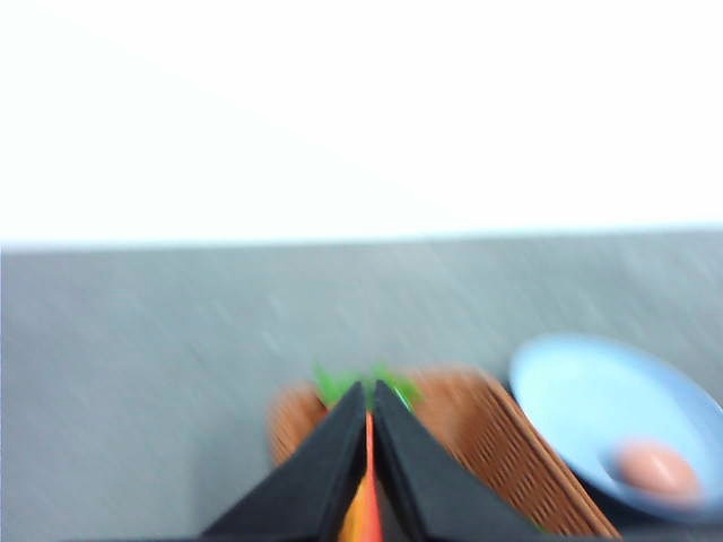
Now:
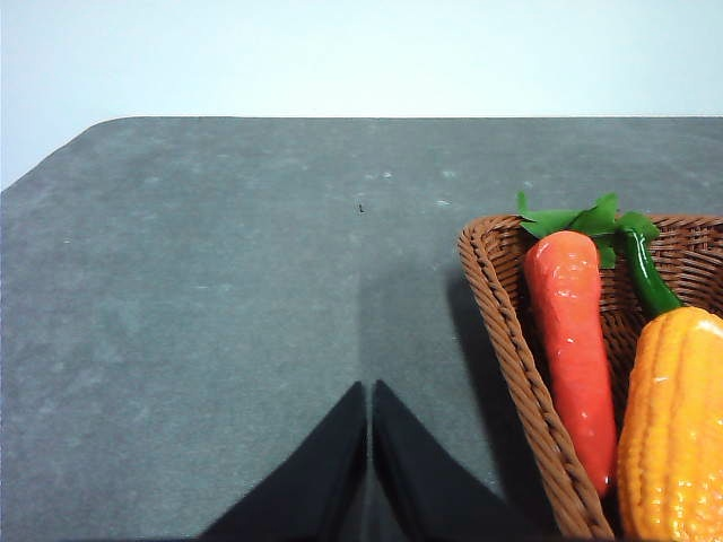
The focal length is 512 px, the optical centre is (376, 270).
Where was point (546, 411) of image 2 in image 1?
out of view
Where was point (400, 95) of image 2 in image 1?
[235, 224]
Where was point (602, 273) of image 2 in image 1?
hidden
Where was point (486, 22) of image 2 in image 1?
[305, 167]
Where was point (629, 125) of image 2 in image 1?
[427, 244]
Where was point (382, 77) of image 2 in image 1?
[217, 211]
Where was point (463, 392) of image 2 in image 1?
out of view
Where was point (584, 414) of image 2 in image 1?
out of view
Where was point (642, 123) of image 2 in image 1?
[436, 241]
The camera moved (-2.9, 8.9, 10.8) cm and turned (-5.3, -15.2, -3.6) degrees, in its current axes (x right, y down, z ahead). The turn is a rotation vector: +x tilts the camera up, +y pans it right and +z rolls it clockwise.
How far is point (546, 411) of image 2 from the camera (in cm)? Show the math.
Same point in image 1: out of view, so can't triangulate
Estimated depth ≈ 19.2 cm
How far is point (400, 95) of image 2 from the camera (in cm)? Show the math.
Same point in image 1: (235, 224)
Lens distortion: small
Without the rotation = (235, 224) rotated by (5.3, 15.2, 3.6) degrees = (378, 174)
Disparity in y = 174 − 95 = 79 px
Pixels from centre = 174 − 270 = -96 px
Depth = (focal length × move down − pixels from centre × move ahead) ÷ disparity = (512 × 8.9 − (-96) × 10.8) ÷ 79 = (4556.8 − (-1036.8)) ÷ 79 = 5593.6 ÷ 79 = 70.8 cm
